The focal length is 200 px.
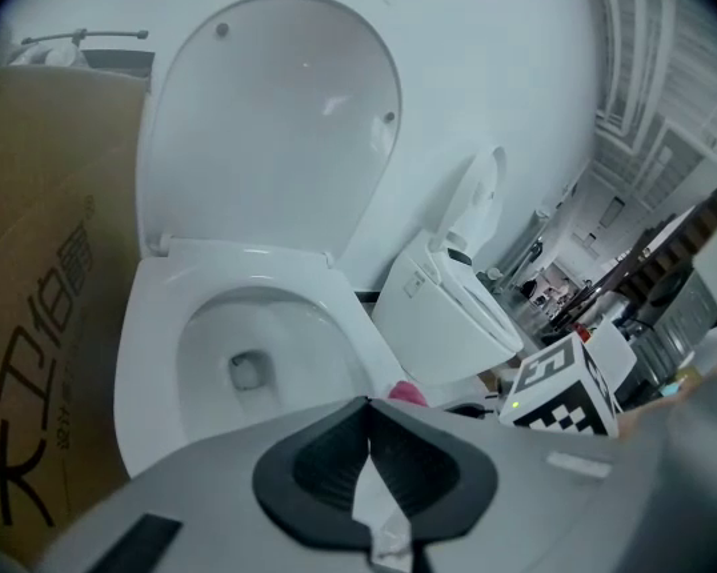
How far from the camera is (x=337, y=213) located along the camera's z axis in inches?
14.78

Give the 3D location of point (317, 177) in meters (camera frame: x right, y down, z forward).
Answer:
(-0.067, -0.181, 0.312)

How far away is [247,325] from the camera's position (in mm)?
382

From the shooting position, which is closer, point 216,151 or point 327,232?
point 216,151

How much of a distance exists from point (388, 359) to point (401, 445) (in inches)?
10.20

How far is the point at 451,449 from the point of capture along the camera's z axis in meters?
0.049

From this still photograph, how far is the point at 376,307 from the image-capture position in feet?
3.469

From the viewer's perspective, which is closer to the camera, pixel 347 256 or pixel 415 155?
pixel 415 155

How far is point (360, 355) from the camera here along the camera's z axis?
1.007 feet

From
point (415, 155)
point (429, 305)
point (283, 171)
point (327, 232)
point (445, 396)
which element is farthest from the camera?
point (445, 396)

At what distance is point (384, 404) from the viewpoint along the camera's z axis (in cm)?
9.5

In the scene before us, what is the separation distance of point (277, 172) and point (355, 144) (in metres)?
0.135

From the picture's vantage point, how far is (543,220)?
157.2cm

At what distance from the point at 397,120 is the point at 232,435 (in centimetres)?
44.5

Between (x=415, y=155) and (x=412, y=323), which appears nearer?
(x=415, y=155)

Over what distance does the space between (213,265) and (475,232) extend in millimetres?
1108

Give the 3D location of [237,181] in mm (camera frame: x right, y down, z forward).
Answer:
(-174, -154, 253)

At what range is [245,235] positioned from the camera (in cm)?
31.2

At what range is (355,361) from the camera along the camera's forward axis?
318mm

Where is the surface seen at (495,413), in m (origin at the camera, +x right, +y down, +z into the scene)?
(0.130, 0.120, 0.148)

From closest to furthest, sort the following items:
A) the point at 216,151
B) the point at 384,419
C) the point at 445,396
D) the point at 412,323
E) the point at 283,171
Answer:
the point at 384,419 → the point at 216,151 → the point at 283,171 → the point at 412,323 → the point at 445,396

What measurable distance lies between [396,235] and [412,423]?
2.864 feet

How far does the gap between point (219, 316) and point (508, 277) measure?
2.424 m
